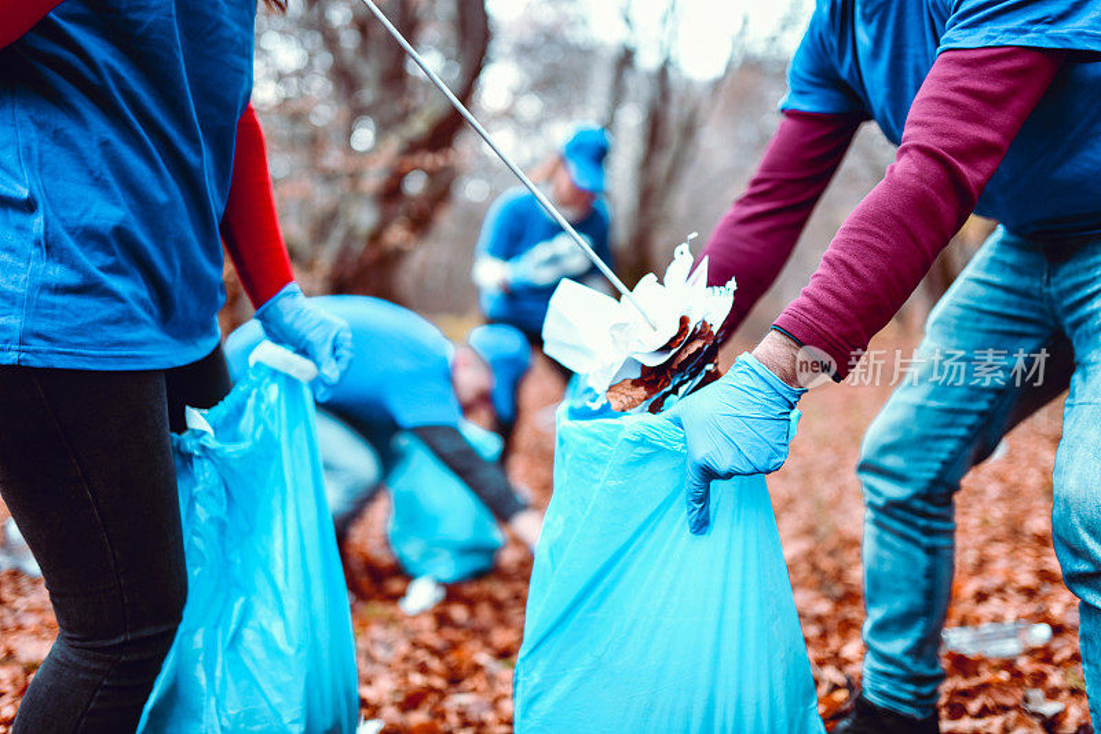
**Work out how far the blue plastic trash bag at (658, 598) is from the blue rubber glove on hand at (735, 430). Answer in cm. Leave out the unit.**
22.2

**Does the blue rubber glove on hand at (735, 430) fall at a range of less than 42 cm from the camera? True or false?**
false

**does the blue plastic trash bag at (658, 598) sit further than 60 cm away from the lens
True or false?**
true

**Please give distance of the crumpled white paper at (624, 328) from point (658, 354). Answer in cm. Leave out the unit.**
5.6

